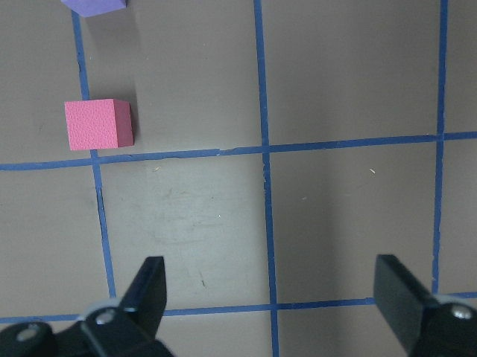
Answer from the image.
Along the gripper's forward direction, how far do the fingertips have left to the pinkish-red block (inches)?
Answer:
10.7
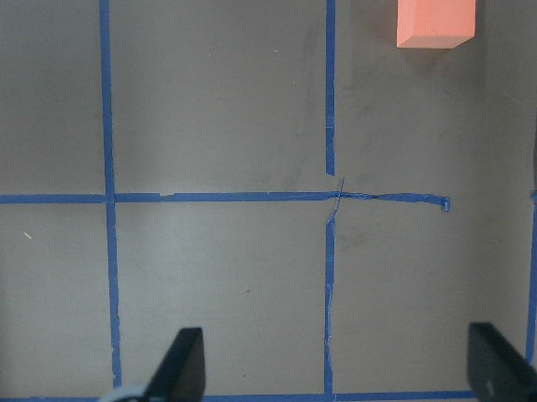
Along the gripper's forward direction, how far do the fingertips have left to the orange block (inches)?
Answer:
10.9
